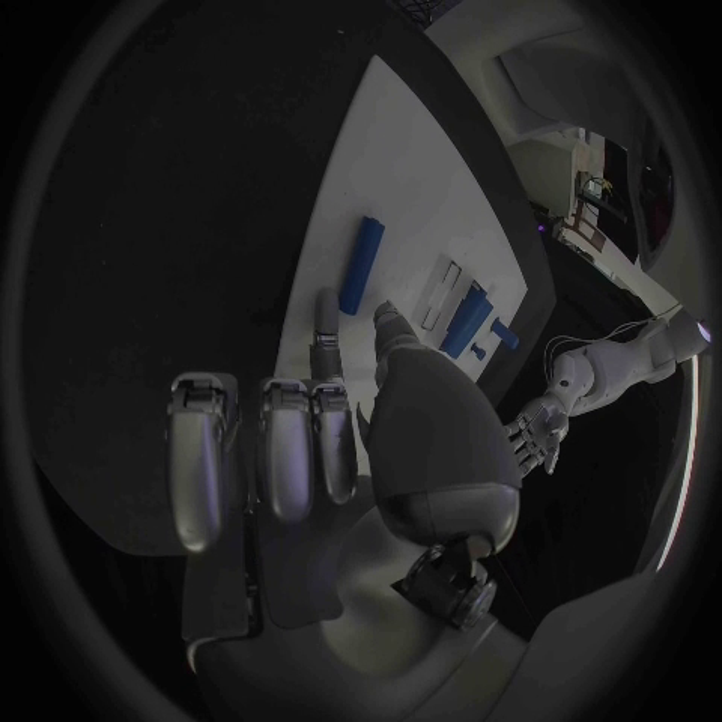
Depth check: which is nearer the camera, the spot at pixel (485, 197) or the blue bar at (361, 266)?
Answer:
The blue bar at (361, 266) is closer to the camera.
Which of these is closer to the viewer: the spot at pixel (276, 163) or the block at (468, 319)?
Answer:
Pretty sure it's the spot at pixel (276, 163).
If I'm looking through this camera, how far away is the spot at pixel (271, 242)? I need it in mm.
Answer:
100 mm, roughly.
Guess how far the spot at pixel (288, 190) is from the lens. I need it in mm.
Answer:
Estimated at 90 mm.
